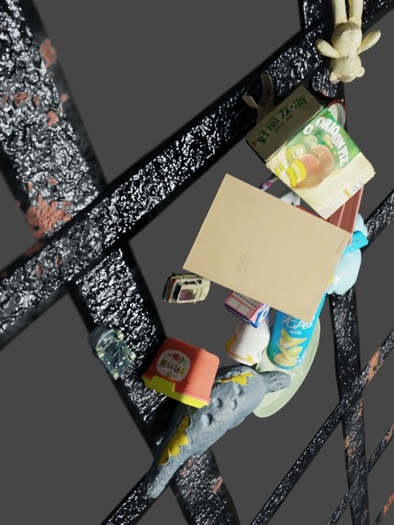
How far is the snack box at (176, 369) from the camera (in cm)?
97.4
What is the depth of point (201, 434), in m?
1.051
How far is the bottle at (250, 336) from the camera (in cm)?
112.1
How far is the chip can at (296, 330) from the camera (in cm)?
110.0
